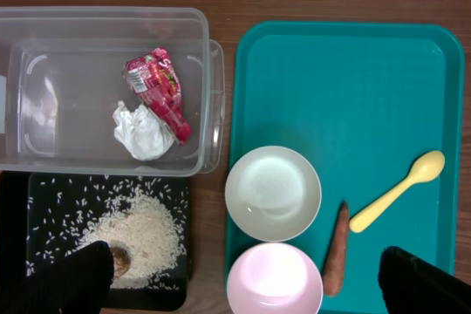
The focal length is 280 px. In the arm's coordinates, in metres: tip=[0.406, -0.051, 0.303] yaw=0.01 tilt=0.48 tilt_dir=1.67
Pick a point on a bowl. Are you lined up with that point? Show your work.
Bowl: pixel (274, 187)
Going straight down, the gripper lands at: (255, 187)
Gap right in the picture ≈ 0.026 m
Gap up in the picture ≈ -0.001 m
Picture right, in the arm's axes = (cos(yaw), sin(yaw)) = (cos(0.01), sin(0.01)) = (1.000, 0.010)
Picture up, in the arm's axes = (-sin(yaw), cos(yaw)) = (-0.010, 1.000)
Move = gap right · picture right + gap up · picture up = 0.026 · (1.000, 0.010) + (-0.001) · (-0.010, 1.000) = (0.026, -0.001) m
Goal = tip + move = (0.406, -0.051) + (0.026, -0.001) = (0.432, -0.052) m
Distance to move = √(0.026² + (-0.001)²) = 0.026 m
Lined up (within 0.02 m)? 0.026 ≥ 0.02, so no
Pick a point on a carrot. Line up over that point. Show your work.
Carrot: pixel (334, 270)
Going straight down, the gripper lands at: (255, 187)
Gap right in the picture ≈ 0.106 m
Gap up in the picture ≈ -0.108 m
Picture right, in the arm's axes = (cos(yaw), sin(yaw)) = (cos(0.01), sin(0.01)) = (1.000, 0.010)
Picture up, in the arm's axes = (-sin(yaw), cos(yaw)) = (-0.010, 1.000)
Move = gap right · picture right + gap up · picture up = 0.106 · (1.000, 0.010) + (-0.108) · (-0.010, 1.000) = (0.107, -0.107) m
Goal = tip + move = (0.406, -0.051) + (0.107, -0.107) = (0.513, -0.158) m
Distance to move = √(0.107² + (-0.107)²) = 0.151 m
Lined up already (within 0.02 m)? 0.151 ≥ 0.02, so no
